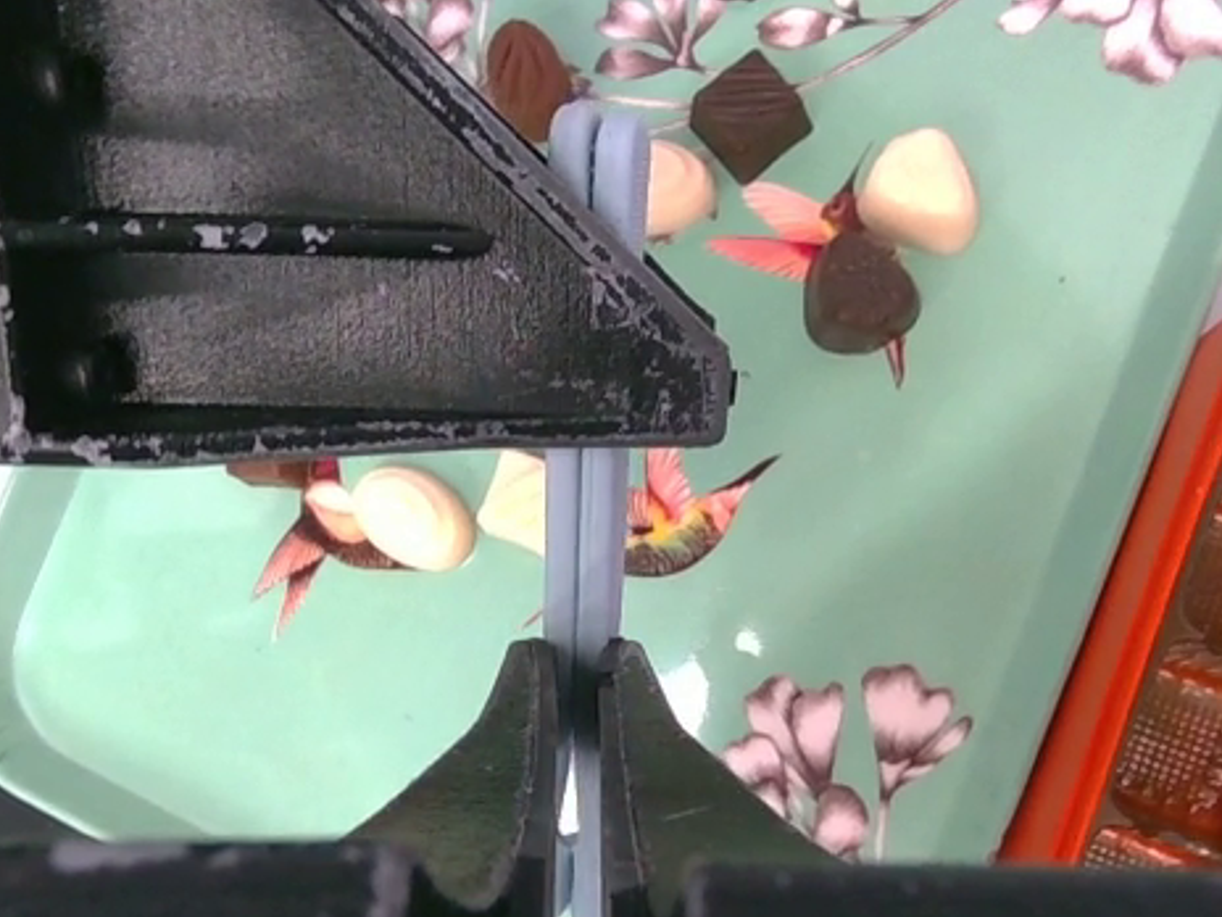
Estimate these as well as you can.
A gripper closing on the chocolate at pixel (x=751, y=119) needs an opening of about 2.7 cm.
